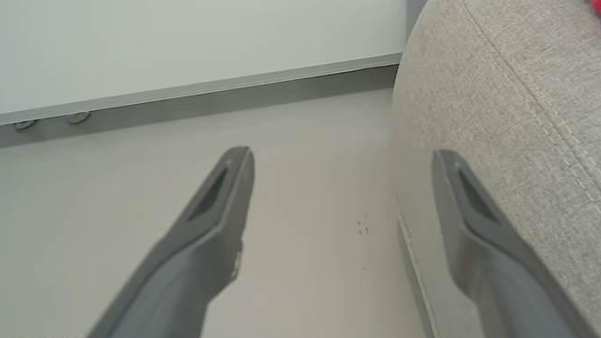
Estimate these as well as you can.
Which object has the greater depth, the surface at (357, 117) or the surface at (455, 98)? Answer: the surface at (357, 117)
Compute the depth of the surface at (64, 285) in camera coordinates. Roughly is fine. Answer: 57 cm
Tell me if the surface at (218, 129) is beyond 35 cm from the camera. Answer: yes
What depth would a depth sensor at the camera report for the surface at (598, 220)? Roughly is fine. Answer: 18 cm
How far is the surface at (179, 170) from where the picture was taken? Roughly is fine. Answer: 67 cm
